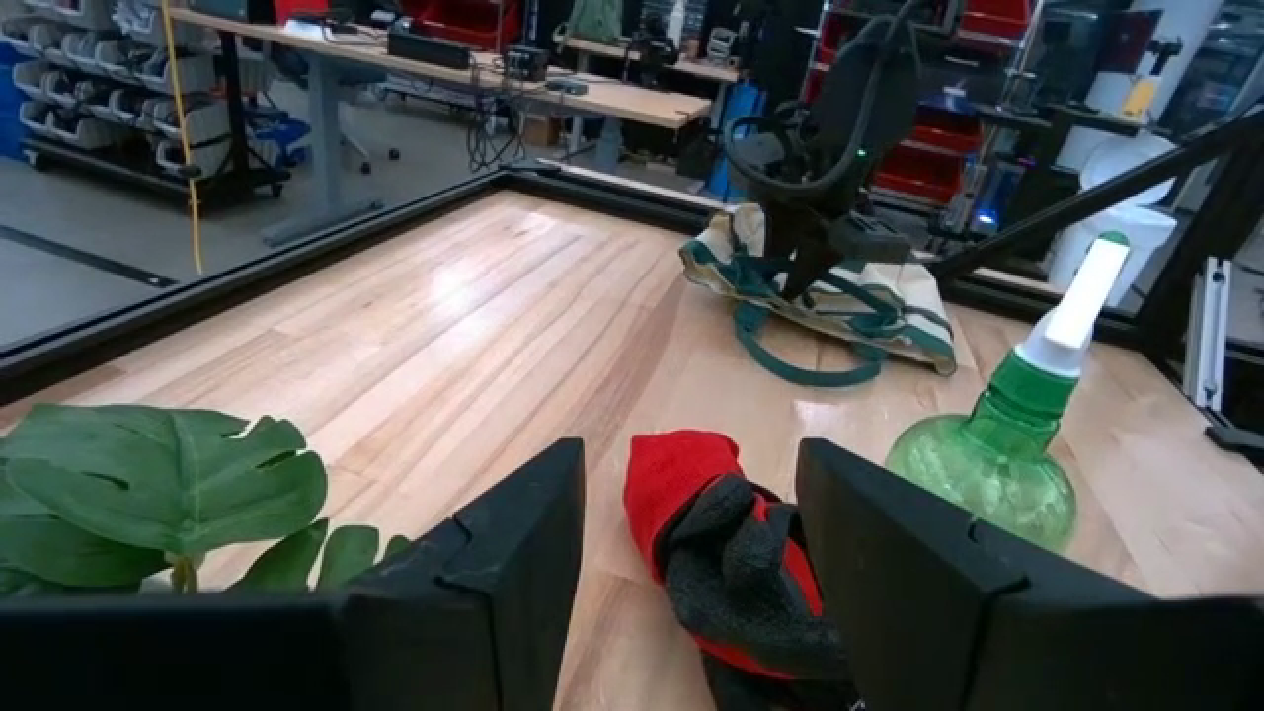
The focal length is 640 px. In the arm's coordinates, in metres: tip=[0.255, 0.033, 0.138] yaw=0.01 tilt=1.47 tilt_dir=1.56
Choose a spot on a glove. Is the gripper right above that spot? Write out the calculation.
Glove: pixel (721, 553)
Where the gripper would land: below the image
Gap right in the image ~ 0.041 m
Gap up in the image ~ 0.094 m
Image right, in the arm's axes = (cos(yaw), sin(yaw)) = (cos(0.01), sin(0.01)) = (1.000, 0.010)
Image up, in the arm's axes = (-sin(yaw), cos(yaw)) = (-0.010, 1.000)
Move = gap right * image right + gap up * image up = 0.041 * (1.000, 0.010) + 0.094 * (-0.010, 1.000) = (0.040, 0.094) m
Target = tip + move = (0.255, 0.033) + (0.040, 0.094) = (0.295, 0.127) m
Length of the move = sqrt(0.040**2 + 0.094**2) = 0.102 m
Lined up (within 0.02 m)? 0.102 >= 0.02, so no
